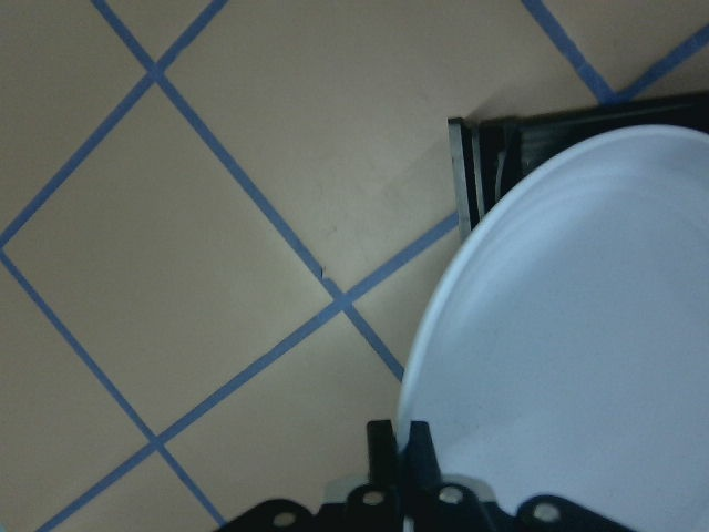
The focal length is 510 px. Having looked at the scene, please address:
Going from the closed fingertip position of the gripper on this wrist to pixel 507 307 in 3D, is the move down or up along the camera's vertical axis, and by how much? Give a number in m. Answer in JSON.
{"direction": "up", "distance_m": 0.042}

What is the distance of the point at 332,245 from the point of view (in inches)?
15.76

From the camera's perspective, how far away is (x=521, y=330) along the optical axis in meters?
0.20

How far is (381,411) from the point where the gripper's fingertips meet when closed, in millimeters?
270

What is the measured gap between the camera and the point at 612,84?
33.2cm

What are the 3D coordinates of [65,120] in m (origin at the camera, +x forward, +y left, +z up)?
(0.429, 0.244, 0.124)

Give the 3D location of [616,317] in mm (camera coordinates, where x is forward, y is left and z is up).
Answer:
(211, -106, -20)

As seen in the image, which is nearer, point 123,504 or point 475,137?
point 475,137

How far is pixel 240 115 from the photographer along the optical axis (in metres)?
0.39

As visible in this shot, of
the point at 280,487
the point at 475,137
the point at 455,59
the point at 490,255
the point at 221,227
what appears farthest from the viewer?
the point at 280,487

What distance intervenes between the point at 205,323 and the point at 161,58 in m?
0.22

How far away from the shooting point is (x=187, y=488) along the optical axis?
48.5 centimetres

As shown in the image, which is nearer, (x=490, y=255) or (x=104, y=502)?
(x=490, y=255)

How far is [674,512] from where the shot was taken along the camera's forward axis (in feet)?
0.70

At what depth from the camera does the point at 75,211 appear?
1.462 ft

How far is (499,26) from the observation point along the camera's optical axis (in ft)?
1.12

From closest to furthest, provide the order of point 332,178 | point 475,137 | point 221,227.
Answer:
1. point 475,137
2. point 332,178
3. point 221,227

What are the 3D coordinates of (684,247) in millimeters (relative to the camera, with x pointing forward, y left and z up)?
(210, -134, 8)

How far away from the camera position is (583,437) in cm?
21.5

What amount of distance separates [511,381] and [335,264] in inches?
8.58

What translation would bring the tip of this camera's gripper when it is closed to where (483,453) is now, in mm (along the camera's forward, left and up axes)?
(44, -38, -16)

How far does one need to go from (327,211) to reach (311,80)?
0.10 metres

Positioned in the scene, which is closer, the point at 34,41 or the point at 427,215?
the point at 427,215

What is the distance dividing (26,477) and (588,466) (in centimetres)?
55.8

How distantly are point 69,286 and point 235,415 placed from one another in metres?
0.19

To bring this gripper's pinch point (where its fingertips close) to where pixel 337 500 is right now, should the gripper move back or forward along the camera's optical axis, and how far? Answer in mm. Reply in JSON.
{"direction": "back", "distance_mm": 41}

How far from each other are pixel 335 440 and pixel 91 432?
0.25 m
